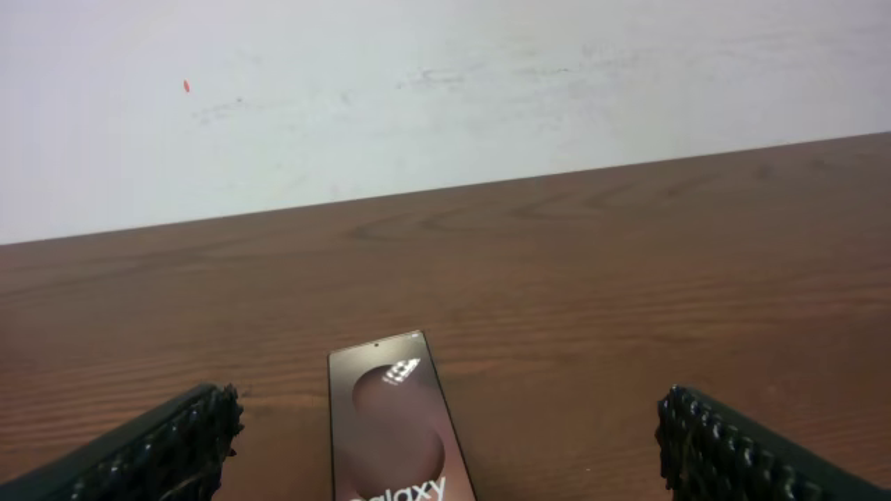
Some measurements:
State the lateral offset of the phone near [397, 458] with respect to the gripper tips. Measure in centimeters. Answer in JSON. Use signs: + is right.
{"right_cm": -3.0}

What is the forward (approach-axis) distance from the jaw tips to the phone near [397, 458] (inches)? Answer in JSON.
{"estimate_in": 4.5}

